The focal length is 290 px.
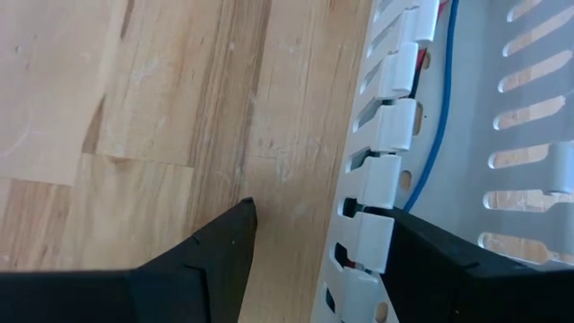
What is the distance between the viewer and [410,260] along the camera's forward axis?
77 mm

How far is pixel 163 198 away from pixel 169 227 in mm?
10

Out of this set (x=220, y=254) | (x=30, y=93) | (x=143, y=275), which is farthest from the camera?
(x=30, y=93)

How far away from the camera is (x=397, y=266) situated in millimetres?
83

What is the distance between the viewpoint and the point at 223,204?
0.341ft

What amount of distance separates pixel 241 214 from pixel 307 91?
51 millimetres

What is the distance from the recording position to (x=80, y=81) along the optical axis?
0.335 ft

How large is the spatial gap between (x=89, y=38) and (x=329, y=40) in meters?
0.087

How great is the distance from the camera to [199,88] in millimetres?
105

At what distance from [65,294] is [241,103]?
8.1 cm

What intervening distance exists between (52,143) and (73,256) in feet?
0.131

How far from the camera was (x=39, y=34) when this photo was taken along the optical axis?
101 mm

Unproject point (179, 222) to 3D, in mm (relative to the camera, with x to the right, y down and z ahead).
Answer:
(-39, 21, 102)

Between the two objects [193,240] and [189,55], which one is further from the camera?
[189,55]

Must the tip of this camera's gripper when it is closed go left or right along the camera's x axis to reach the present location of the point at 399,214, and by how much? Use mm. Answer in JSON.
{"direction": "right", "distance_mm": 24}

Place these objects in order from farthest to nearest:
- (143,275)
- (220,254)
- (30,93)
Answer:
1. (30,93)
2. (220,254)
3. (143,275)

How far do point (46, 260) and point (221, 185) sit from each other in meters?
0.064

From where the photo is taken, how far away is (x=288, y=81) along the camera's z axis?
0.108 m

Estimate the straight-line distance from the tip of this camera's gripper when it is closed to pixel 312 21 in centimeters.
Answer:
7.3

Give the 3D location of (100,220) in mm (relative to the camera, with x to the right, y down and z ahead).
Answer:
(-66, 20, 100)

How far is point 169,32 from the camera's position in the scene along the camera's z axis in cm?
10.5

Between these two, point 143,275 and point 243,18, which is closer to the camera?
point 143,275

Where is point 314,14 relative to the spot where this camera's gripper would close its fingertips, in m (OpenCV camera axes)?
(-0.001, -0.076, 0.000)

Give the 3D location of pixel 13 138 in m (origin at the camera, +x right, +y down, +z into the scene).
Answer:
(-0.095, -0.009, 0.099)

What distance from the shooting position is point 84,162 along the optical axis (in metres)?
0.101
